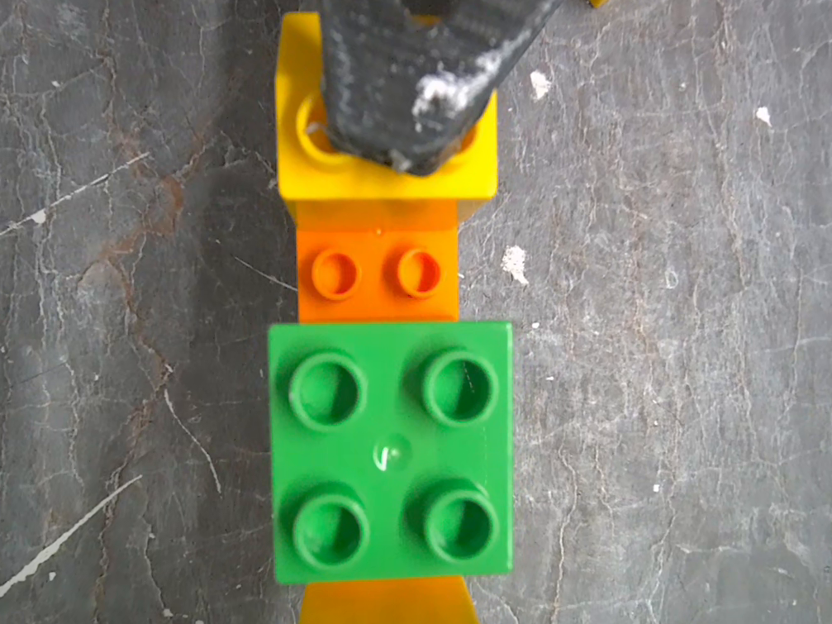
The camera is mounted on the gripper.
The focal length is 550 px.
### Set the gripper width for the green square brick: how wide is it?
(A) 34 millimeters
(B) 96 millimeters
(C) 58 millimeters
A

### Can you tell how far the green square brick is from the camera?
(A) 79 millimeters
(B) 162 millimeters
A

